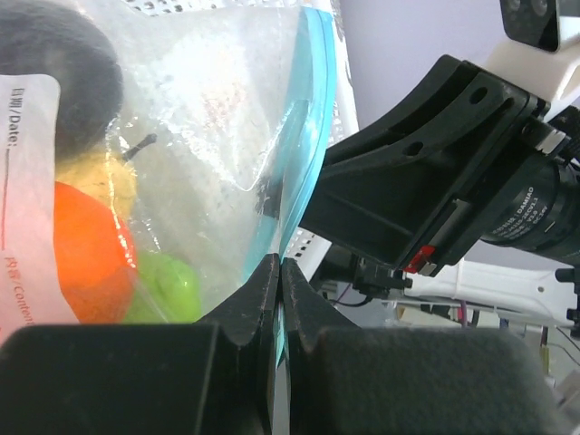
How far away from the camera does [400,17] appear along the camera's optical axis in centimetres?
61.0

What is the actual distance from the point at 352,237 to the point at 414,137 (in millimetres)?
59

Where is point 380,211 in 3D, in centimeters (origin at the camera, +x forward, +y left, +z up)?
(17.8, -4.9, 0.5)

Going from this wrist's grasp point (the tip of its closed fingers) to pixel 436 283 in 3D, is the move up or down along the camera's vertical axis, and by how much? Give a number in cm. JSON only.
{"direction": "down", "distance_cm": 6.6}

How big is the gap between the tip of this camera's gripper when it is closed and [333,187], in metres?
0.052

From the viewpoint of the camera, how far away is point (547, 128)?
0.137 meters

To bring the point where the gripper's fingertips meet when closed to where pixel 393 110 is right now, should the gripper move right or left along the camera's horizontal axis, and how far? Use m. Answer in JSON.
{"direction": "right", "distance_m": 0.060}

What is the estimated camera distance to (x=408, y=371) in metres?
0.031

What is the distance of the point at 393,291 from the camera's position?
51.1 cm

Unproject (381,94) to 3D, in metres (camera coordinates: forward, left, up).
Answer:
(0.691, -0.193, 0.246)

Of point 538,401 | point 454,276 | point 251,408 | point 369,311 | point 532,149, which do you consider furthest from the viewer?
point 369,311

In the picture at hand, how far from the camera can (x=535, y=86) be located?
0.157 metres

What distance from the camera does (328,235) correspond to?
0.190 m

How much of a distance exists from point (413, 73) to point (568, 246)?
542 mm

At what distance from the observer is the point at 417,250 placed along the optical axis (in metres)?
0.180

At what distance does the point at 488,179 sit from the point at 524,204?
30 millimetres

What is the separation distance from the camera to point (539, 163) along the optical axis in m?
0.147

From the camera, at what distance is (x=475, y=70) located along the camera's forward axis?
16.6 centimetres

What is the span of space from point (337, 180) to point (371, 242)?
0.127ft

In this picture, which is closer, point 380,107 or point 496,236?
point 496,236

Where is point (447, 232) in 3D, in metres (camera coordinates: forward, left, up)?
(0.174, -0.081, -0.006)

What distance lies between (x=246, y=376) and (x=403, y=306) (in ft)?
3.058

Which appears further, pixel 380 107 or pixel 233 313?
pixel 380 107

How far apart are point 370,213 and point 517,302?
1.206 ft

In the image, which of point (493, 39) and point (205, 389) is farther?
point (493, 39)

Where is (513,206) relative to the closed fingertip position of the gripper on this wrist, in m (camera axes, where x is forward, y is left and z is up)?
(0.022, -0.114, 0.025)

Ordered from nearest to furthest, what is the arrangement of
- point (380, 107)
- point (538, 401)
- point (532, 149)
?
point (538, 401) < point (532, 149) < point (380, 107)
